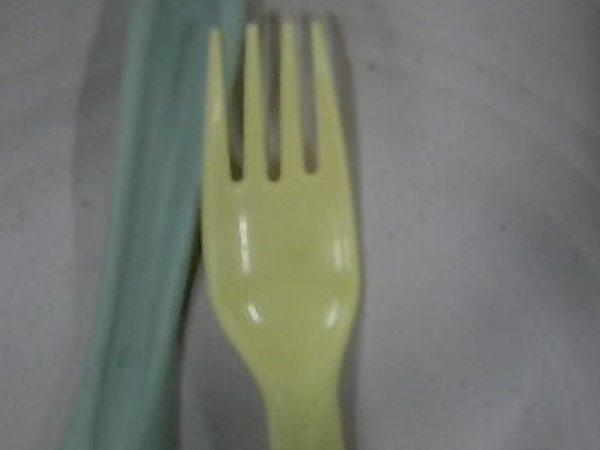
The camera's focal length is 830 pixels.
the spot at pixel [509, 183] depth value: 14 cm.
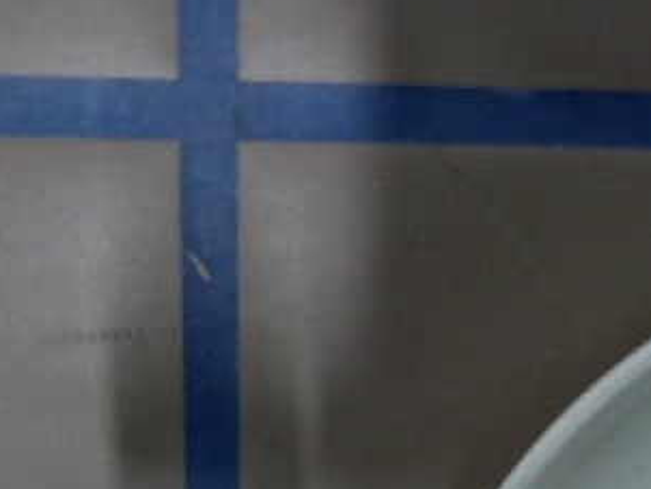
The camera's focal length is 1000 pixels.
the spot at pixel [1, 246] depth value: 18 cm.
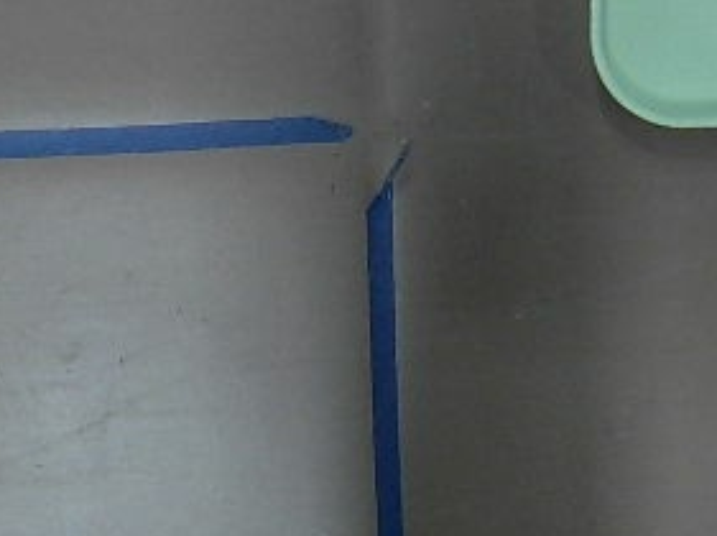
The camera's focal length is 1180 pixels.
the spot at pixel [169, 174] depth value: 45 cm.
